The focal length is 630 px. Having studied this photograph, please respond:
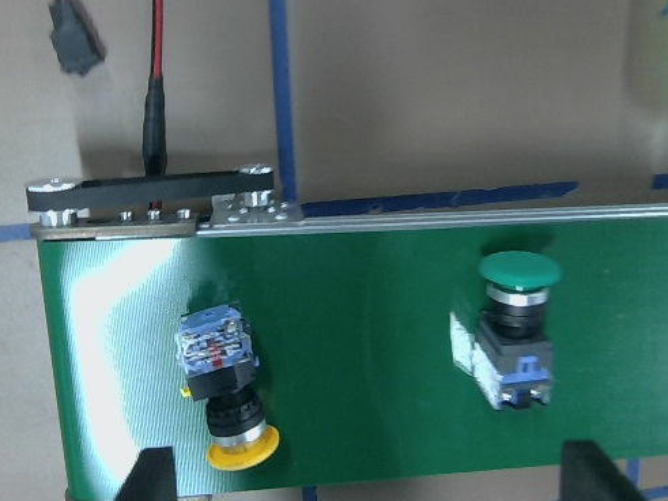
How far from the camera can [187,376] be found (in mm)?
320

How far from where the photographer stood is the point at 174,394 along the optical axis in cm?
33.5

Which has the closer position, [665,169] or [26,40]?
[26,40]

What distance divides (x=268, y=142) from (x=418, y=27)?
11.2cm

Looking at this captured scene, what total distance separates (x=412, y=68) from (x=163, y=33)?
0.482 ft

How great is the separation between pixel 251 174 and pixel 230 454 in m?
0.147

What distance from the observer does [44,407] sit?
40.5 cm

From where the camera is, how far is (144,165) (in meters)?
0.366

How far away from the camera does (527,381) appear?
32.4 centimetres

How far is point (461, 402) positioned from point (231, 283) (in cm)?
14.5

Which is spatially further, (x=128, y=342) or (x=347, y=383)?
(x=347, y=383)

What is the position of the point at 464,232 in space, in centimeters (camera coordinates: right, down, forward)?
(6.8, -1.0, 33.1)

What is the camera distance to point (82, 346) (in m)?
0.322

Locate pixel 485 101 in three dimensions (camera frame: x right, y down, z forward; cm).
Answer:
(9.3, -9.2, 39.0)

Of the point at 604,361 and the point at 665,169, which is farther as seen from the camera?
the point at 665,169

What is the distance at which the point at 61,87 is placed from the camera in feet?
1.158

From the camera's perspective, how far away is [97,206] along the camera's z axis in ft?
1.016

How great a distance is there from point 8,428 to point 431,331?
0.918 feet

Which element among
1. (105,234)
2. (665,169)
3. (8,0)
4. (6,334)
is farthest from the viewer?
(665,169)

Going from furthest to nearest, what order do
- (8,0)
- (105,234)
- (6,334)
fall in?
(6,334)
(8,0)
(105,234)

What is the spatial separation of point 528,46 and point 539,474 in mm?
301

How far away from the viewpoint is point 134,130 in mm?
365

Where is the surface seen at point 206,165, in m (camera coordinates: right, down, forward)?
(-0.077, -0.051, 0.376)
